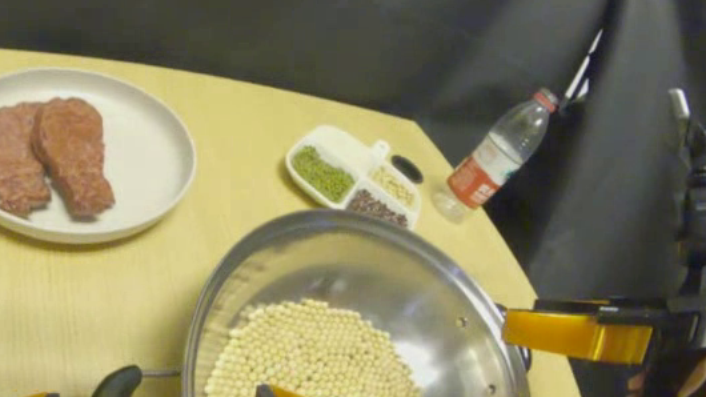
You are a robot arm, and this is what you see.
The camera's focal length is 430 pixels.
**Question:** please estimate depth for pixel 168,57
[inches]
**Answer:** Around 20 inches.

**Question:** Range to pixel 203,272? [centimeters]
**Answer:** Around 30 centimeters.

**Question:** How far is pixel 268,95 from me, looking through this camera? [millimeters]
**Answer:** Around 587 millimeters.

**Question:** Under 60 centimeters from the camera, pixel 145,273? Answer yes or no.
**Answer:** Yes.

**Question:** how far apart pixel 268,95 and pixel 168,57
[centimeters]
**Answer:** Around 15 centimeters.

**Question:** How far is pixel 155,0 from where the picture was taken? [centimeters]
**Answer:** Around 44 centimeters.

